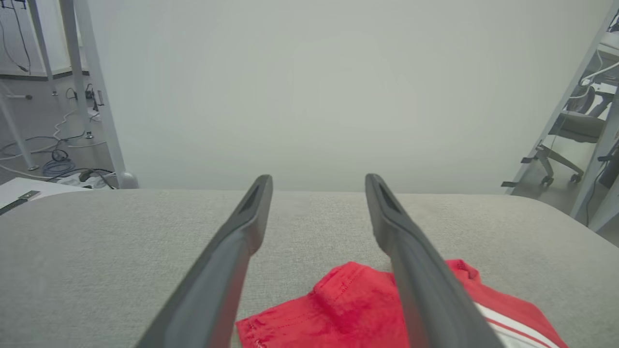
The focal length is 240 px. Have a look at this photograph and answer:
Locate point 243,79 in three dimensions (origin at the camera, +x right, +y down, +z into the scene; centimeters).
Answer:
(-14.7, -19.4, 52.6)

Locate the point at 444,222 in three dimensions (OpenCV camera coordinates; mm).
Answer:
(233, 96, 402)

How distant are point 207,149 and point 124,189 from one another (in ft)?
0.751

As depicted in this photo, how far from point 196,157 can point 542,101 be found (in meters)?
0.963

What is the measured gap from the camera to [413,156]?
2.227 ft

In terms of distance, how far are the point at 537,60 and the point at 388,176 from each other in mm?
476

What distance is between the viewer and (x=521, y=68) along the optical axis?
22.96 inches

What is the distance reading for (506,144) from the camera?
0.700 m

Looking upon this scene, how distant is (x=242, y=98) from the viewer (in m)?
0.547

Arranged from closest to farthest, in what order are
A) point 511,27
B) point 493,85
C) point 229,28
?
point 229,28
point 511,27
point 493,85

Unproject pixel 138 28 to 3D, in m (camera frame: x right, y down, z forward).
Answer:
(-0.340, -0.274, 0.456)

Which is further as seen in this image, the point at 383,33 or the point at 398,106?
the point at 398,106

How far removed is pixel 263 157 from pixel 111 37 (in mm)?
404

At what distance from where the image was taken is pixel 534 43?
554 millimetres

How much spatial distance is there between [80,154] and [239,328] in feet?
4.662

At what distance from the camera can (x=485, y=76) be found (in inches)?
23.01

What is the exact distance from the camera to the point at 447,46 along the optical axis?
1.763ft

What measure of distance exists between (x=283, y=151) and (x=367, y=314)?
1.520 feet

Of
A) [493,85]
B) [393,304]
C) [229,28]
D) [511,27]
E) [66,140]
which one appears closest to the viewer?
[393,304]

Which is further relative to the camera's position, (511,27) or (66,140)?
(66,140)

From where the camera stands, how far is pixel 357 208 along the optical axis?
404 mm

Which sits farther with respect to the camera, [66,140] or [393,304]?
[66,140]

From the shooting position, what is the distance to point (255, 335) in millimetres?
197
